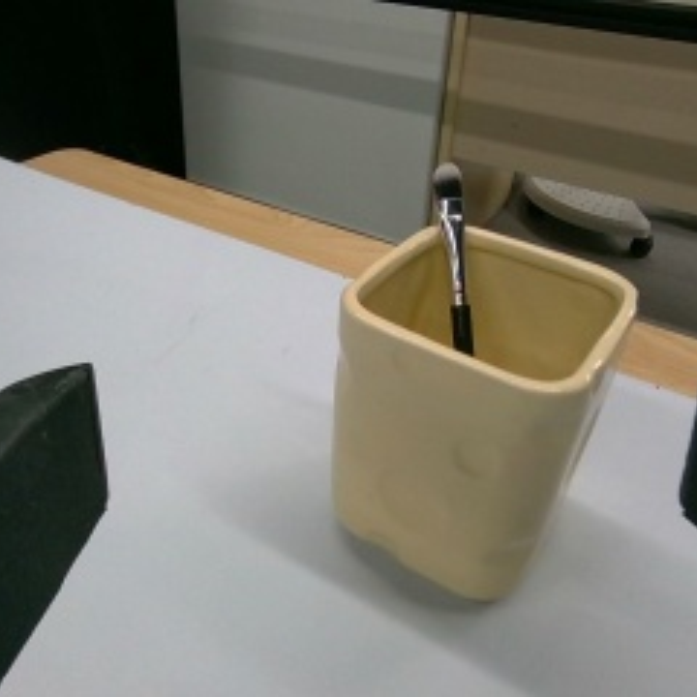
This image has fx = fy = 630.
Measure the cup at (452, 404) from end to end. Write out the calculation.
Actual size ≈ 12.4 cm
Edges: (398, 557), (510, 242)
Size in the image = √((510 − 398)² + (557 − 242)²) = 334 px
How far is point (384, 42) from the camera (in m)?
1.380
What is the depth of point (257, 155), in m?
1.723
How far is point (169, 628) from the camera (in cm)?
22.3
